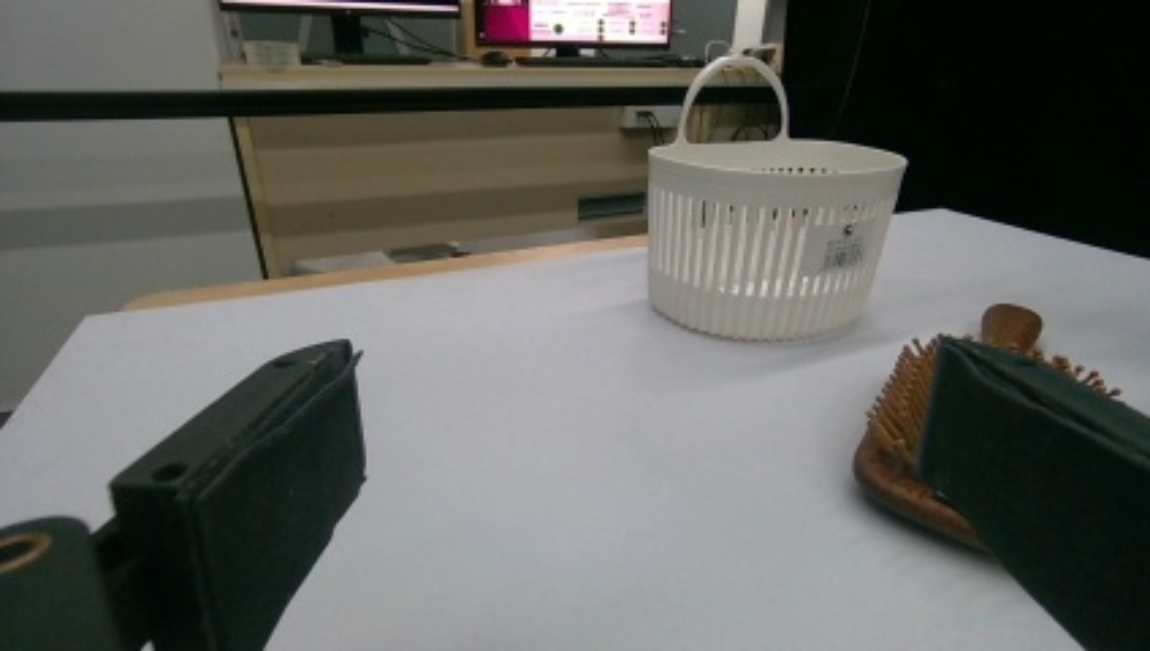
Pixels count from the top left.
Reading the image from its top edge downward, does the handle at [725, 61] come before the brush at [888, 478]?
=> yes
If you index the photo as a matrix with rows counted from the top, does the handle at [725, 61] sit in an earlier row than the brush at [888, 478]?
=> yes
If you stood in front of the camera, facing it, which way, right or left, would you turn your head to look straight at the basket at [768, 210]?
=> left
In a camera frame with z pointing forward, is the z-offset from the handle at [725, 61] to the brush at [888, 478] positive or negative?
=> negative
